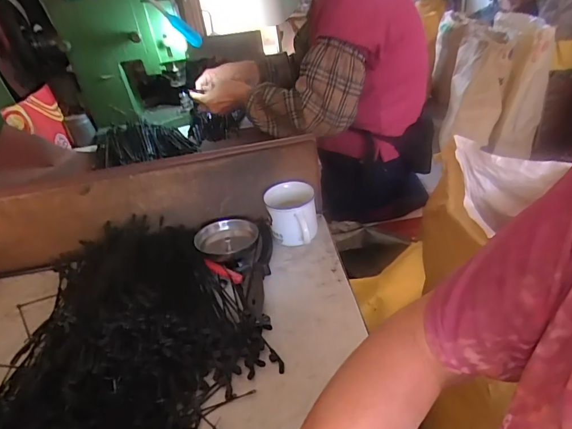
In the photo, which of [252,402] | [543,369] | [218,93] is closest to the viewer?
[543,369]

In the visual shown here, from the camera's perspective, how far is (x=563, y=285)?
0.207 metres

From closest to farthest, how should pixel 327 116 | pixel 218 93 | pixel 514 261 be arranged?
pixel 514 261 < pixel 327 116 < pixel 218 93

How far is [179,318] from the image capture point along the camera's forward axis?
41.0cm

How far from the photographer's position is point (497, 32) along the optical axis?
1683mm

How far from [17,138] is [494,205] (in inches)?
36.07

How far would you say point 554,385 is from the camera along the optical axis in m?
0.200

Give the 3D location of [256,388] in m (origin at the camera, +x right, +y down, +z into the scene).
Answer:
(-0.025, 0.156, 0.368)

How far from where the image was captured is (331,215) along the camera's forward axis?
903 millimetres

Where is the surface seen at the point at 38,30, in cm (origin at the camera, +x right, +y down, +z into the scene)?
(-50.2, -37.6, 88.3)

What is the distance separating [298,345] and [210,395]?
0.299 feet

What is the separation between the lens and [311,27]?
867 mm

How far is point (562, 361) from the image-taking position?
7.81 inches

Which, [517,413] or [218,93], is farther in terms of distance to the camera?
[218,93]

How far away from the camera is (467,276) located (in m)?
0.271

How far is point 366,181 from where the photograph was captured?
0.882 metres

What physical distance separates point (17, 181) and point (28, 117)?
0.133 m

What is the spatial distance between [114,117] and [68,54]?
5.53 inches

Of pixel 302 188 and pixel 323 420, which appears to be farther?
pixel 302 188

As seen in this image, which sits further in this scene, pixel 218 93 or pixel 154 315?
pixel 218 93

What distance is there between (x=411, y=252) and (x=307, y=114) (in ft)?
1.003

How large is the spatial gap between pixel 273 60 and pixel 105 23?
0.342m

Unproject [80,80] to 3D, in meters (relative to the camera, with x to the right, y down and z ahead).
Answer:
(-0.414, -0.273, 0.871)
